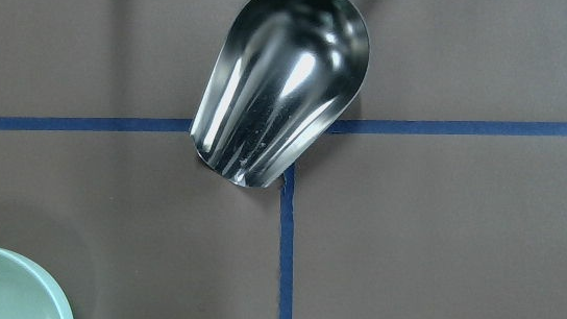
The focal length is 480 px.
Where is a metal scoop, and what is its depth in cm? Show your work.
Position in the image: (289, 71)
Edge pixels: (234, 22), (362, 77)
Size in the image = sqrt((362 - 234)^2 + (77 - 22)^2) = 139 px
Physical size: about 9.4 cm
Depth = focal length * physical size / size in the image = 480 * 9.4 / 139 = 32.5 cm
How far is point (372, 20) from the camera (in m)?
0.343
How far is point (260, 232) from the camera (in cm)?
34.5
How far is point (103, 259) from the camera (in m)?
0.351
